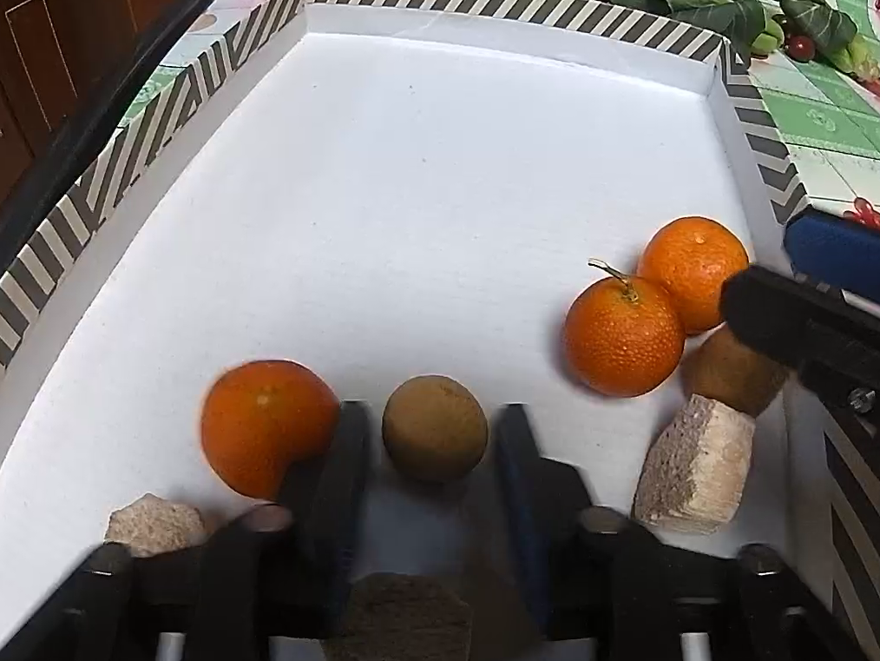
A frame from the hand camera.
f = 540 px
If you extend the line from the orange at (x=270, y=415) through the small brown round fruit at (x=434, y=419) beyond the small brown round fruit at (x=434, y=419), does it keep heading right or left horizontally? Format: JSON -> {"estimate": "right"}
If the arm reached for the image centre instead of the orange at (x=270, y=415), which way would it need to shift to reach the orange at (x=270, y=415), right or left? Format: JSON -> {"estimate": "left"}
